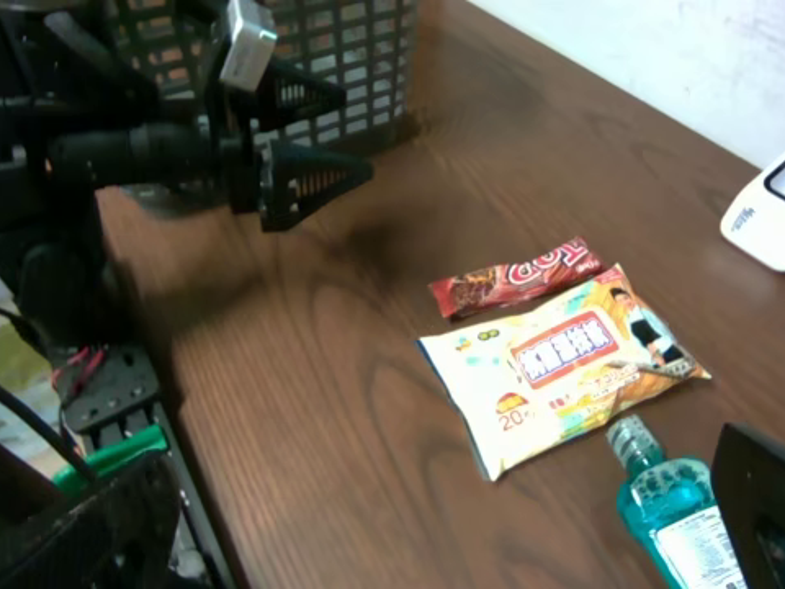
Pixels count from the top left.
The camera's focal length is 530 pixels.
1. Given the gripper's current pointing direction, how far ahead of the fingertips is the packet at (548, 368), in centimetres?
30.1cm
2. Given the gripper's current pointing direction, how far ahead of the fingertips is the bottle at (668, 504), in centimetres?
20.2cm
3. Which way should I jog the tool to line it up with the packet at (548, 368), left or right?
right
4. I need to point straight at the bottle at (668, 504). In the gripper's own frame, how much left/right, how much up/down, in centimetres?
right by 16.5cm, then down by 21.6cm
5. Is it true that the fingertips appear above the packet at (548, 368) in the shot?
no
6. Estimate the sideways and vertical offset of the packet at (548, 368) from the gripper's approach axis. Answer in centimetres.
right by 9.7cm, then down by 16.8cm
